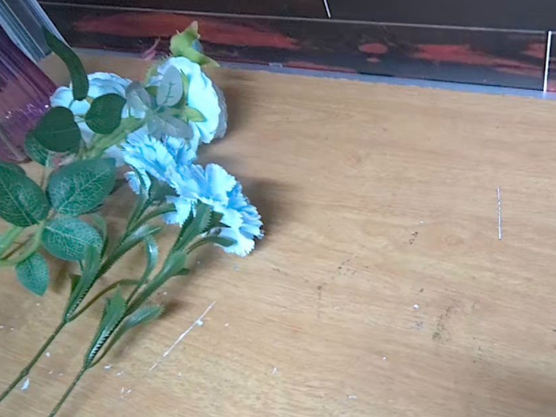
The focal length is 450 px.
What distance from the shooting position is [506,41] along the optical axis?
0.40m

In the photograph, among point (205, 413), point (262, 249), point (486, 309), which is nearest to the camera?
point (486, 309)

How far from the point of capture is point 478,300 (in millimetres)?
265

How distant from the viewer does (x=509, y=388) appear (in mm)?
219

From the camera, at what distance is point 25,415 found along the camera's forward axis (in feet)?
1.09

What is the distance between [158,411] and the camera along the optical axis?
29.7 centimetres

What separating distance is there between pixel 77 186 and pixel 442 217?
280mm

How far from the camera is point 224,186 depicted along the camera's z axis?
0.35m

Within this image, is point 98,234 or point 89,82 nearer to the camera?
point 98,234

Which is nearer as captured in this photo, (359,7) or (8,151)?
(359,7)

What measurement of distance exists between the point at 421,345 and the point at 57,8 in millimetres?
669

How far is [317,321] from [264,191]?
0.14 metres

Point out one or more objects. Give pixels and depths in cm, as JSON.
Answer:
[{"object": "table", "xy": [472, 300], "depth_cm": 26.7}]

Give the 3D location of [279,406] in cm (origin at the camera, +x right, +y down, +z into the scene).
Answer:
(0.1, 11.0, 26.8)

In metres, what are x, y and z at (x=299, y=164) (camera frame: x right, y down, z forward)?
(0.022, -0.035, 0.423)

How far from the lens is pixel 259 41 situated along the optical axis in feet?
1.90

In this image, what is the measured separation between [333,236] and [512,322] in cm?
15.1

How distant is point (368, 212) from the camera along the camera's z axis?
355 millimetres
